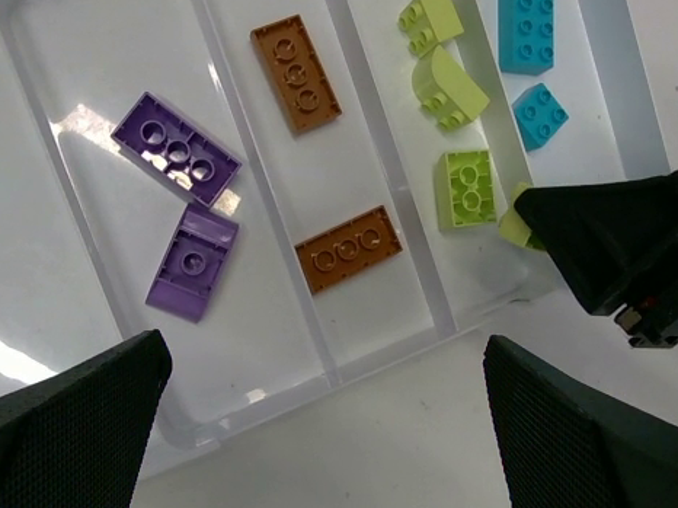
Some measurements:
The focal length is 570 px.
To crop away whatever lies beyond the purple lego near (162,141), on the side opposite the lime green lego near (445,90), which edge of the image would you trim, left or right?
Left.
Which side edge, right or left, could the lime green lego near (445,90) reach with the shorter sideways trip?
Right.
